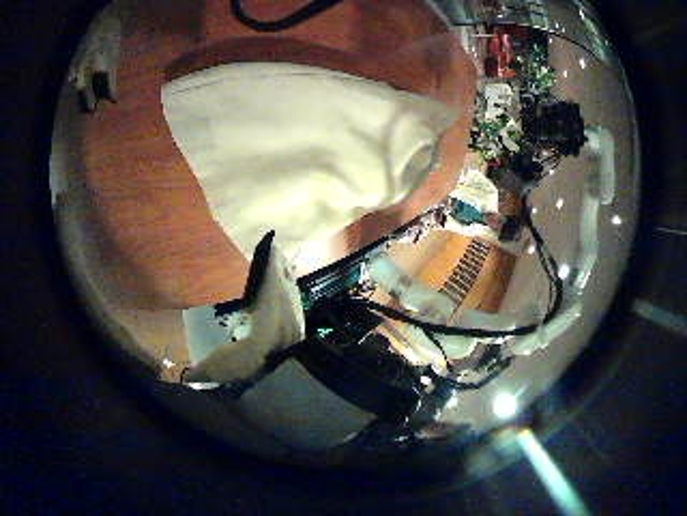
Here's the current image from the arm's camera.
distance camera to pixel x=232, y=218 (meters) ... 0.144
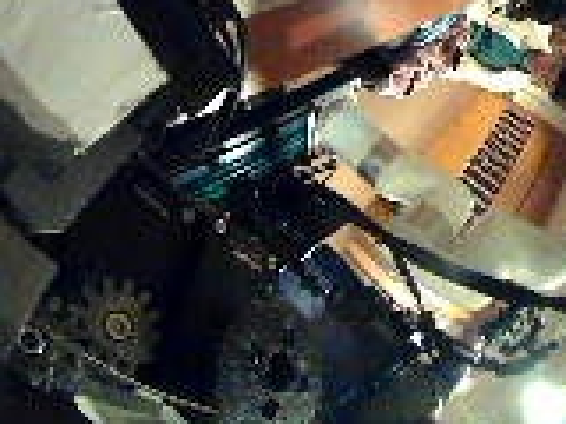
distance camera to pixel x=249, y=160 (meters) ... 0.492
